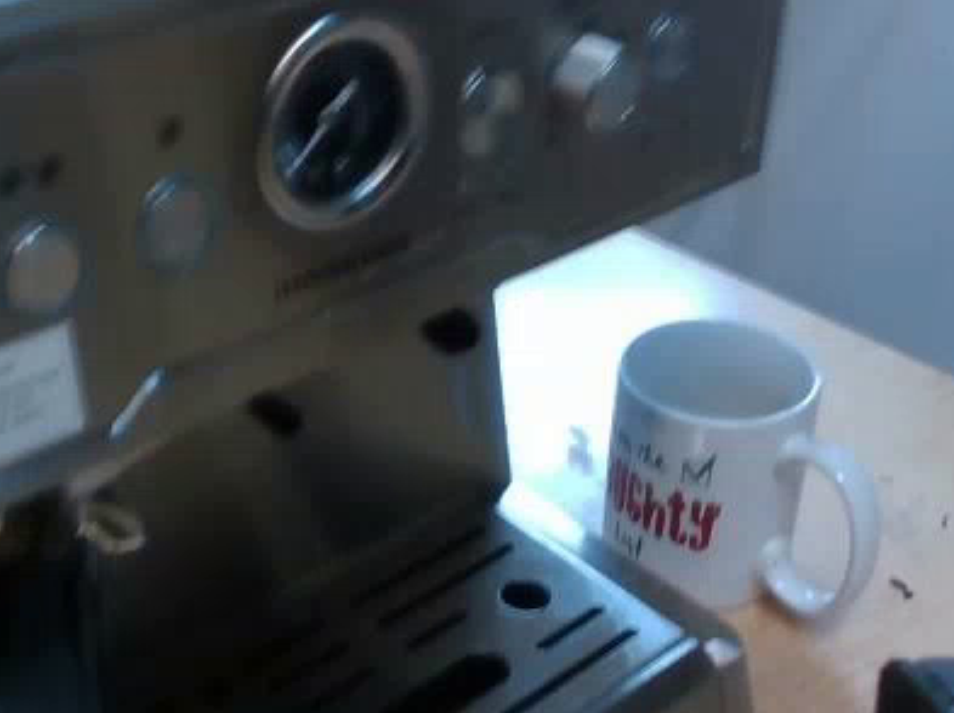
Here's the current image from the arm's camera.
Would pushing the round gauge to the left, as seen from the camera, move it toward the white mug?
no
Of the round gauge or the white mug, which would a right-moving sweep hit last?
the white mug
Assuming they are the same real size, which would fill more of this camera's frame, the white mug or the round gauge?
the round gauge
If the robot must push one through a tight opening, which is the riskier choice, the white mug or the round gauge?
the white mug
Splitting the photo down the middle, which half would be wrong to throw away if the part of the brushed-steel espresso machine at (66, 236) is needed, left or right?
left
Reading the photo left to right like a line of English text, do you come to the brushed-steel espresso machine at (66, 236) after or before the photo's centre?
before
